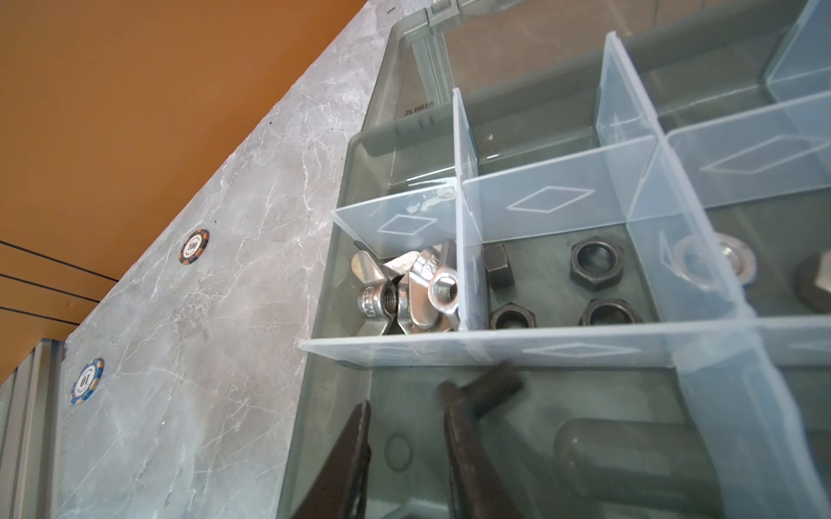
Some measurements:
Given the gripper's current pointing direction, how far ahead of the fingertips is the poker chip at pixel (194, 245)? It's 0.225 m.
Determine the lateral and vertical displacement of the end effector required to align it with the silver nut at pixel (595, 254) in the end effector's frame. Aligning the claw with the silver nut at pixel (595, 254) in the gripper's frame takes 0.095 m right and 0.022 m up.
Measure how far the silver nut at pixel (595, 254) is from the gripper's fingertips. 0.117 m from the fingertips.
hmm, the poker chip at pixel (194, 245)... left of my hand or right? Left, I think.
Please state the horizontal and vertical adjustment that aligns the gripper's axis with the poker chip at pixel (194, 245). The gripper should go 0.225 m left and 0.049 m down.
